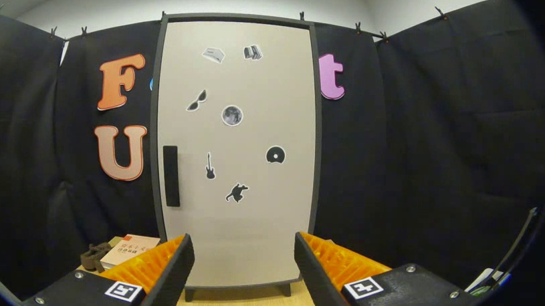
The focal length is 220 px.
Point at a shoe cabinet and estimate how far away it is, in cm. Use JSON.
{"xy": [236, 231], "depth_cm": 41.8}
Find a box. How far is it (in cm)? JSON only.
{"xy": [129, 249], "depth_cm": 61.6}
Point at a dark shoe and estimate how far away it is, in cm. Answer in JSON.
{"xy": [95, 256], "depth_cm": 57.8}
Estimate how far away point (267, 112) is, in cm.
41.1
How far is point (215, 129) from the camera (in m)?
0.40
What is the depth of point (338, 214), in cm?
101.2
